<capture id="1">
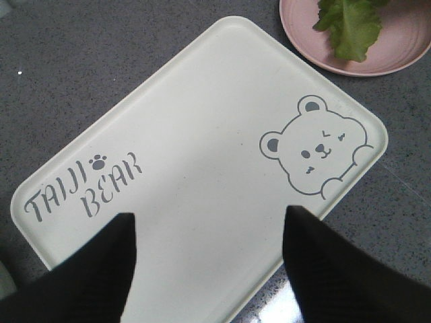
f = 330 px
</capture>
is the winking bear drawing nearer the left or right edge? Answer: Right.
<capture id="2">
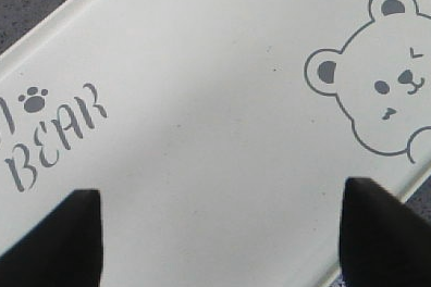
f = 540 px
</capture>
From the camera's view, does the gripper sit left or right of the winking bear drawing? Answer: Left.
